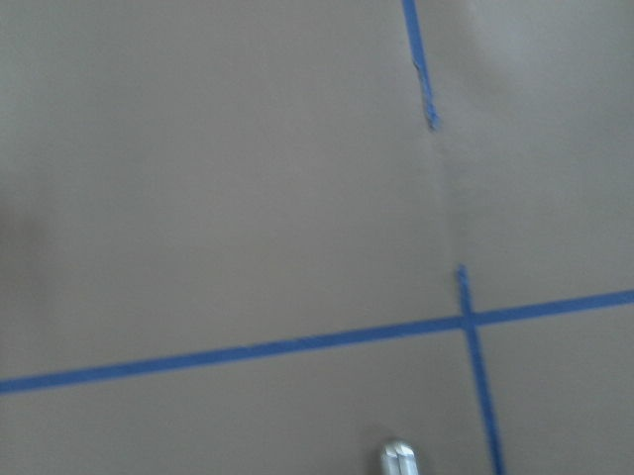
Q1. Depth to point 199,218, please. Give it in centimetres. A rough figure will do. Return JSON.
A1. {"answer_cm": 34}

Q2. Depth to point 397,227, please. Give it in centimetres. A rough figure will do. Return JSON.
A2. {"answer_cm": 34}

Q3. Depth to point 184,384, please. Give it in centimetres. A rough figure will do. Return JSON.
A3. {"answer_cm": 32}

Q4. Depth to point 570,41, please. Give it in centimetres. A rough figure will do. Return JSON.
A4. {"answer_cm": 37}

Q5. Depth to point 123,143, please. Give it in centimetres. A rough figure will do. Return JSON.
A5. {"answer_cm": 34}

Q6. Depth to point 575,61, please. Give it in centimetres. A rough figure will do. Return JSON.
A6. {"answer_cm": 37}

